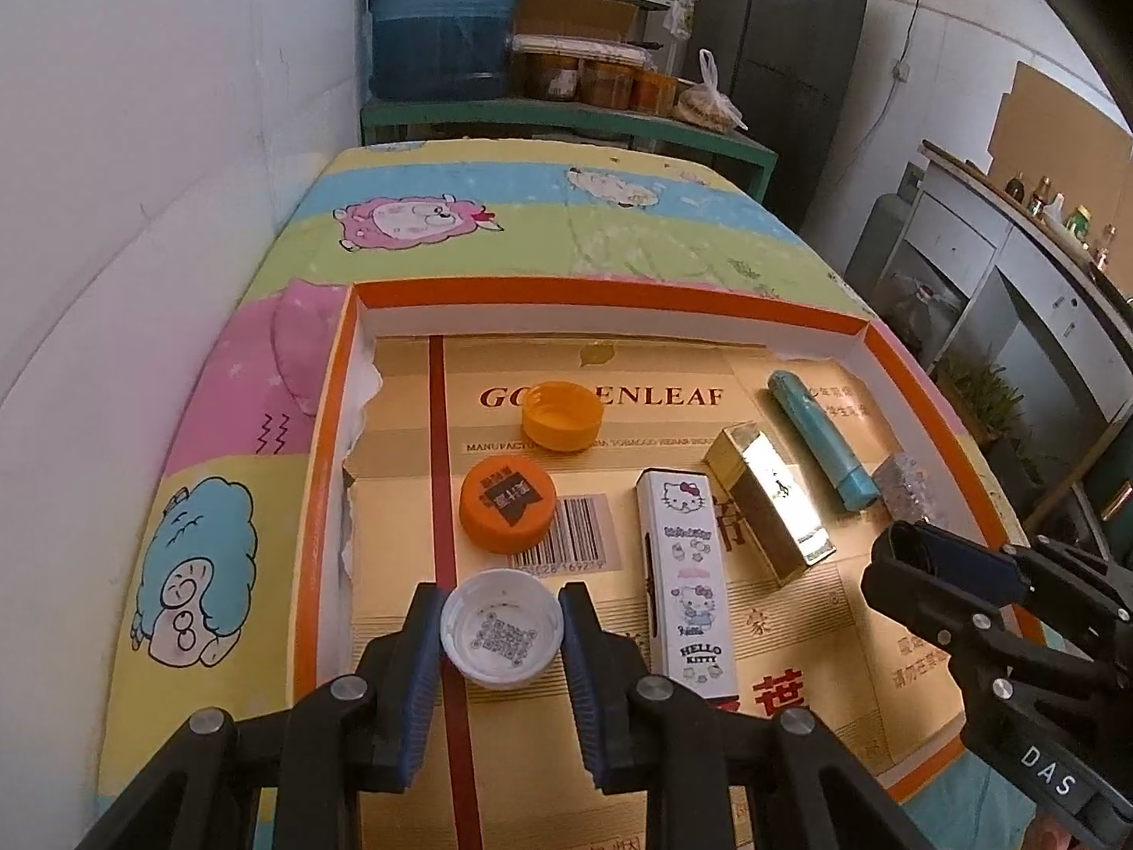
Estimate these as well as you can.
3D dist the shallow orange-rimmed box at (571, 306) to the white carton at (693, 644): 156 mm
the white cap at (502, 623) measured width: 30 mm
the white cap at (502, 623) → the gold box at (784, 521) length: 101 mm
